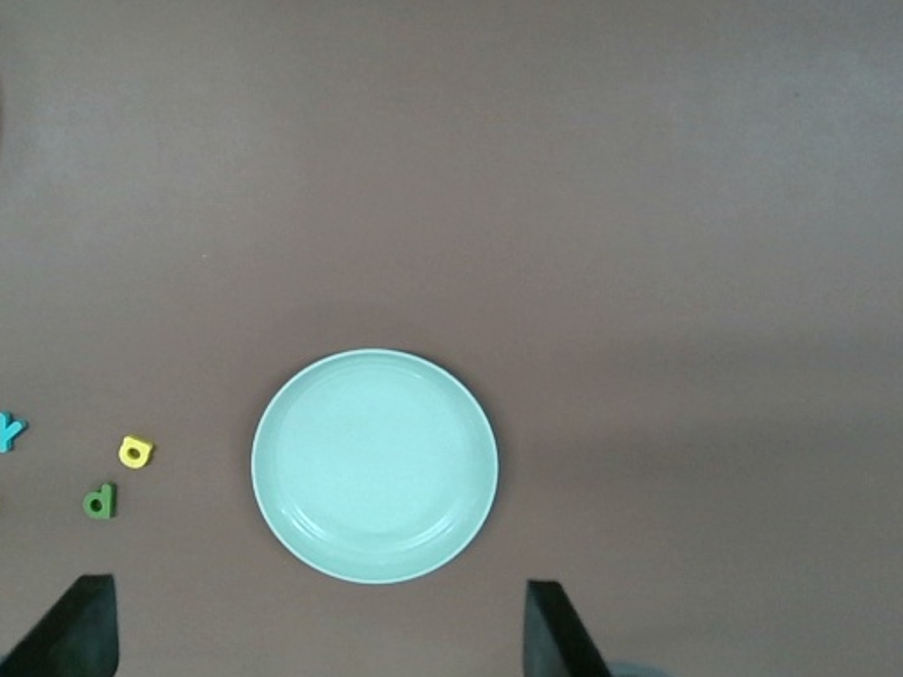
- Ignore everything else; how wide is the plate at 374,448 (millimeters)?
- approx. 198 mm
